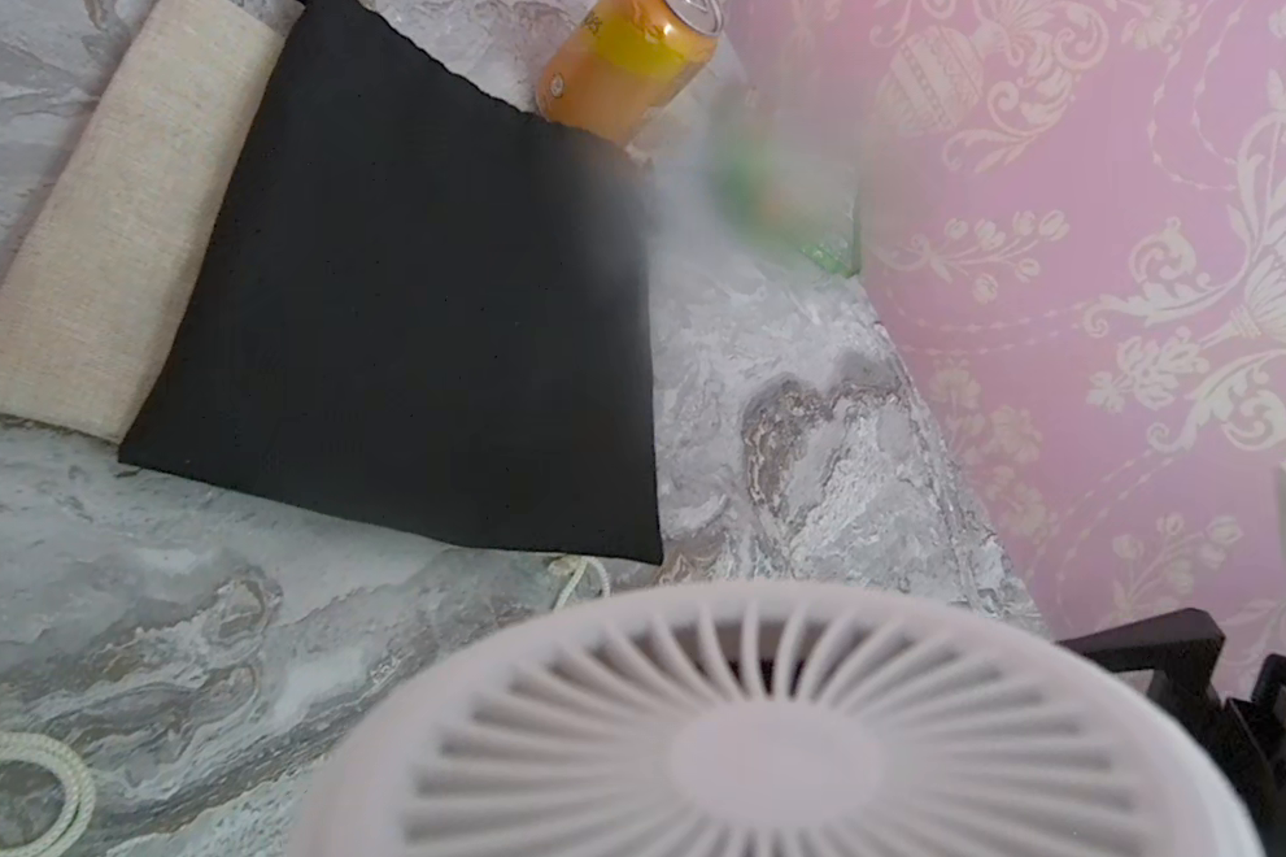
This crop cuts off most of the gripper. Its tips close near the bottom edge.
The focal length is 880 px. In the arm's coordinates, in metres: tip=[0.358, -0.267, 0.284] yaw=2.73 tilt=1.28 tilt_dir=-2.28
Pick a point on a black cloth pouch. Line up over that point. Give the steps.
Black cloth pouch: at (404, 372)
Spot straight below the gripper: (771, 839)
Offset right in the image: about 0.020 m (measured in the arm's xy plane; from this camera angle, the point appears left of the landing spot)
Offset up in the image: about 0.209 m
Image right, in the arm's axes = (cos(yaw), sin(yaw)) = (cos(2.73), sin(2.73)) = (-0.916, 0.400)
Image up, in the arm's axes = (-sin(yaw), cos(yaw)) = (-0.400, -0.916)
Move = offset right * image right + offset up * image up = 0.020 * (-0.916, 0.400) + 0.209 * (-0.400, -0.916) = (-0.102, -0.183) m
Goal = tip + move = (0.358, -0.267) + (-0.102, -0.183) = (0.256, -0.450) m
Distance to move = sqrt((-0.102)^2 + (-0.183)^2) = 0.210 m
Lined up before the move (within 0.02 m)? 0.210 >= 0.02, so no
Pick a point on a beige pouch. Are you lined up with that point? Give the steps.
Beige pouch: at (83, 317)
Spot straight below the gripper: (771, 839)
Offset right in the image: about -0.086 m
Offset up in the image: about 0.182 m
Image right, in the arm's axes = (cos(yaw), sin(yaw)) = (cos(2.73), sin(2.73)) = (-0.916, 0.400)
Image up, in the arm's axes = (-sin(yaw), cos(yaw)) = (-0.400, -0.916)
Move = offset right * image right + offset up * image up = -0.086 * (-0.916, 0.400) + 0.182 * (-0.400, -0.916) = (0.006, -0.201) m
Goal = tip + move = (0.358, -0.267) + (0.006, -0.201) = (0.364, -0.468) m
Distance to move = sqrt(0.006^2 + (-0.201)^2) = 0.201 m
Lined up (within 0.02 m)? 0.201 >= 0.02, so no
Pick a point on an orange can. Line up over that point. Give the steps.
Orange can: at (645, 37)
Spot straight below the gripper: (771, 839)
Offset right in the image: about 0.065 m (measured in the arm's xy plane; from this camera angle, the point appears left of the landing spot)
Offset up in the image: about 0.404 m
Image right, in the arm's axes = (cos(yaw), sin(yaw)) = (cos(2.73), sin(2.73)) = (-0.916, 0.400)
Image up, in the arm's axes = (-sin(yaw), cos(yaw)) = (-0.400, -0.916)
Move = offset right * image right + offset up * image up = 0.065 * (-0.916, 0.400) + 0.404 * (-0.400, -0.916) = (-0.221, -0.344) m
Goal = tip + move = (0.358, -0.267) + (-0.221, -0.344) = (0.137, -0.611) m
Distance to move = sqrt((-0.221)^2 + (-0.344)^2) = 0.409 m
Lined up before the move (within 0.02 m)? 0.409 >= 0.02, so no
